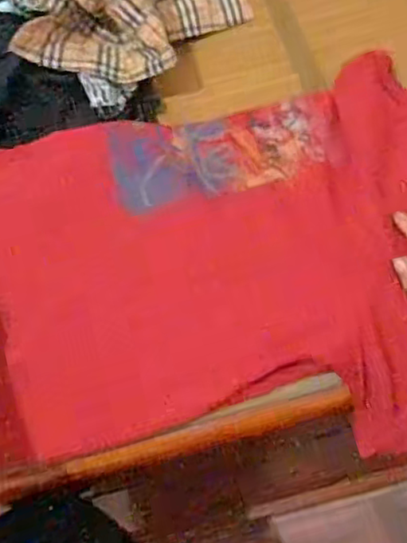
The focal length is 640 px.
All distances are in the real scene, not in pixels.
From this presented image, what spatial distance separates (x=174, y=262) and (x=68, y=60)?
9.23 inches

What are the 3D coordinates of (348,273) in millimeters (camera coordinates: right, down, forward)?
(133, 2, 588)

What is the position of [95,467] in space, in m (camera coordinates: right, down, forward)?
(-0.095, 0.172, 0.592)

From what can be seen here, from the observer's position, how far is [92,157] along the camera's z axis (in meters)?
0.61

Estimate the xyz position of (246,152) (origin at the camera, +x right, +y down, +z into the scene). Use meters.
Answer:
(0.043, -0.118, 0.629)

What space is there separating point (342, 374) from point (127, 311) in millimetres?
206

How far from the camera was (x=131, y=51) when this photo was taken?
0.65 meters

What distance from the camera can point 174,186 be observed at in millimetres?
620

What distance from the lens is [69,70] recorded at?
2.081 ft

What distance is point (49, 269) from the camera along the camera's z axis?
1.940ft

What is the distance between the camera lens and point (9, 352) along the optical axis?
0.57 meters

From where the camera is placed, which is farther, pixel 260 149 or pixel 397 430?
pixel 260 149

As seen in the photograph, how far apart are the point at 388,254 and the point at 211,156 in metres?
0.20

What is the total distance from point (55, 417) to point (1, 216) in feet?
0.61

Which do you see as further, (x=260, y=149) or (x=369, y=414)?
(x=260, y=149)

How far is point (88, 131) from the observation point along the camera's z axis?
61.0 cm

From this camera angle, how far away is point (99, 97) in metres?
0.63

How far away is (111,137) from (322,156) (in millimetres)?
206

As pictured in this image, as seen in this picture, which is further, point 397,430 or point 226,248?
point 226,248

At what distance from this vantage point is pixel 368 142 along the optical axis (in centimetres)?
60.8

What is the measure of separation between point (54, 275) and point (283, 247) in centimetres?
21.4
